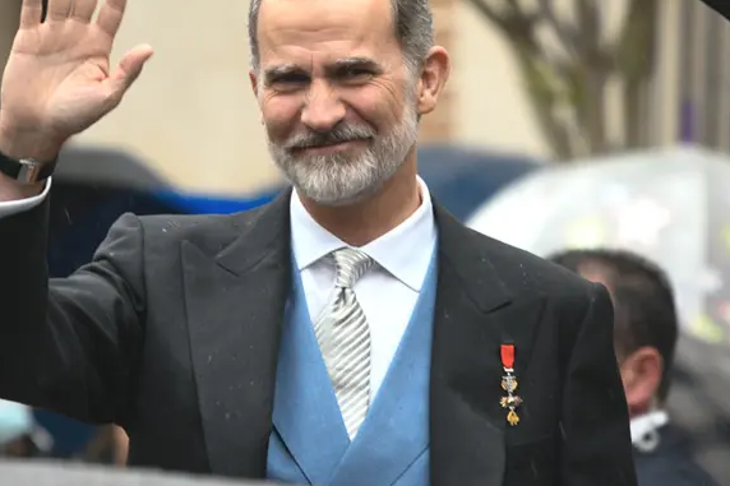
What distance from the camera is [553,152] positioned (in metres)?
26.2

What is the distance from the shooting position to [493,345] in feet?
25.9

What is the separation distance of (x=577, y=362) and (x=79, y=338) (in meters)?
0.86

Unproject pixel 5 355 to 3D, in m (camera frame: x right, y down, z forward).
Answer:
(-0.52, 0.16, 7.29)

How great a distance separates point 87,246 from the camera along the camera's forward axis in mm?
20055

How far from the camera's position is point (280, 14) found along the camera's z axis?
777cm

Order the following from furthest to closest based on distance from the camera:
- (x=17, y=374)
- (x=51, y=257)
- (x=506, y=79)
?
(x=506, y=79), (x=51, y=257), (x=17, y=374)

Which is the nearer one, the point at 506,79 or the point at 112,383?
the point at 112,383

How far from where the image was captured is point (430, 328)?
308 inches

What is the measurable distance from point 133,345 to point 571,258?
14.2ft

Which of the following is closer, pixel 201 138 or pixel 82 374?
pixel 82 374

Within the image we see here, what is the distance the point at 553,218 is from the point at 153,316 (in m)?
9.66

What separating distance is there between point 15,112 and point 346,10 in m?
0.67

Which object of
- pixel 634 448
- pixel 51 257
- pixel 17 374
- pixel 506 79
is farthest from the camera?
pixel 506 79

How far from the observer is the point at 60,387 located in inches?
294

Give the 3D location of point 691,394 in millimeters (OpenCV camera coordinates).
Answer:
(894, 416, 13827)

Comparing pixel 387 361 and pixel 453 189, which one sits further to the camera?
pixel 453 189

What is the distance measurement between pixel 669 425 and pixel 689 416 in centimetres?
174

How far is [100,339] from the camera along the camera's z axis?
764 centimetres

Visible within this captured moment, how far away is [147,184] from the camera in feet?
66.6

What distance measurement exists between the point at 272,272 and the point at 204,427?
33 cm

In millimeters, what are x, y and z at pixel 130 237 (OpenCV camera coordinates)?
(-376, -8, 8083)

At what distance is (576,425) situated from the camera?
7.86m
